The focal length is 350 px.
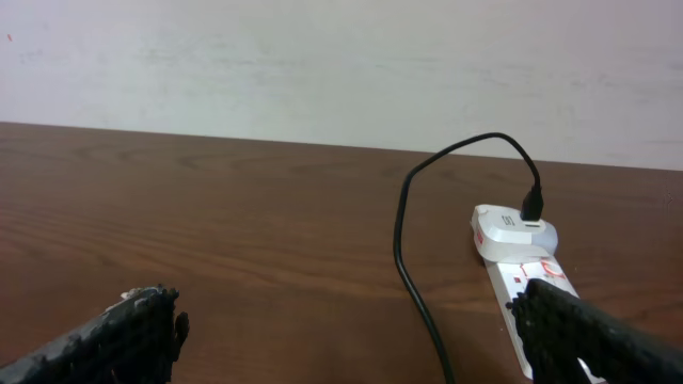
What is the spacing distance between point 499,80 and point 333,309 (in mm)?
450

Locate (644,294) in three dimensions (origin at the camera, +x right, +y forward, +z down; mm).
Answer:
(300, 336, 103)

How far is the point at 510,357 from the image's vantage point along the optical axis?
27.4 centimetres

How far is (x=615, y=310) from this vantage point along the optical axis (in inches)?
12.53

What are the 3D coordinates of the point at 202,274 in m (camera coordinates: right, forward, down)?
(-0.138, 0.351, 0.086)

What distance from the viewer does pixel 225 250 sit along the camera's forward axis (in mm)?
384

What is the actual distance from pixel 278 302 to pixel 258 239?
99 mm

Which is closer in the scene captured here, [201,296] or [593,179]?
[201,296]

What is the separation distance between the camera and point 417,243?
39.4cm

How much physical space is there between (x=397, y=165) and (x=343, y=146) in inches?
4.63

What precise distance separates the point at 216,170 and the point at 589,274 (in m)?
0.509

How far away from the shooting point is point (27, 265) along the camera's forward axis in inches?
14.29

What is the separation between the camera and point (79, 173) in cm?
53.7

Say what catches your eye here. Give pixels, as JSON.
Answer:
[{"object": "cable", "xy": [401, 267]}]

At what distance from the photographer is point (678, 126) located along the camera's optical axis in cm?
54.4

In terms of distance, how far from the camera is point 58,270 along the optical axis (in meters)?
0.355

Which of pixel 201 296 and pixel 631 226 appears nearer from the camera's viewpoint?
pixel 201 296

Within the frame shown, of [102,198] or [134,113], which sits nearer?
[102,198]
